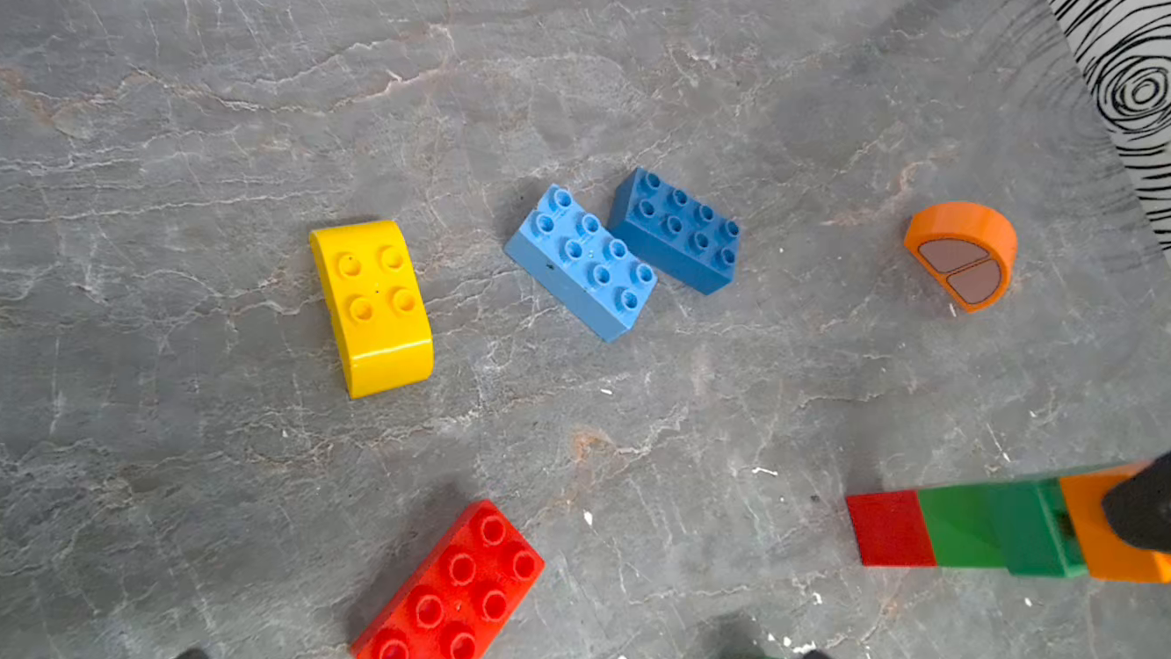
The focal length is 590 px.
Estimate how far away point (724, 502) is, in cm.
27.2
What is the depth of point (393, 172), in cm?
25.6
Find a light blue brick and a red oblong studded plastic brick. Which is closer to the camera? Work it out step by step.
Light blue brick: at (572, 255), depth: about 25.7 cm
Red oblong studded plastic brick: at (419, 647), depth: about 18.9 cm
Depths: 18.9 < 25.7
Closer: red oblong studded plastic brick
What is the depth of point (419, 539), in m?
0.216
